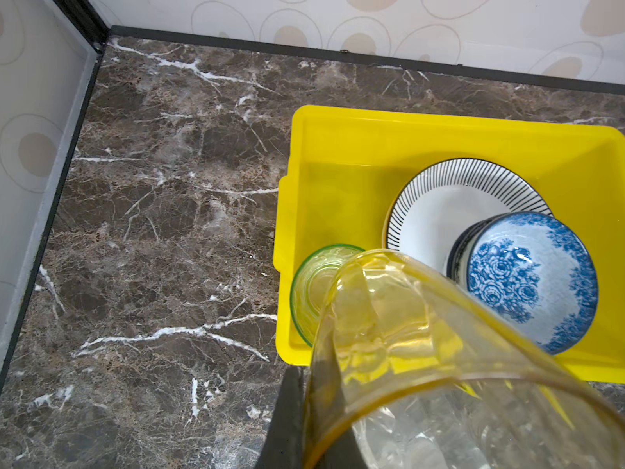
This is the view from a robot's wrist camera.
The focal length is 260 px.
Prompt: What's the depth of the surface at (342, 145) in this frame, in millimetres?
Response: 328 millimetres

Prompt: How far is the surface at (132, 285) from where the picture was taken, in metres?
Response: 0.331 metres

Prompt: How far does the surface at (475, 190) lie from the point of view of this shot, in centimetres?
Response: 32.8 centimetres

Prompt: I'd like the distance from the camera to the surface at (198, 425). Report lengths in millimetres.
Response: 303 millimetres

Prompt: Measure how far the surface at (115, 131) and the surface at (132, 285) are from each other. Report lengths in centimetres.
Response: 21.2 centimetres

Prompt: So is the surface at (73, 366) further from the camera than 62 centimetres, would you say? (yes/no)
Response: No

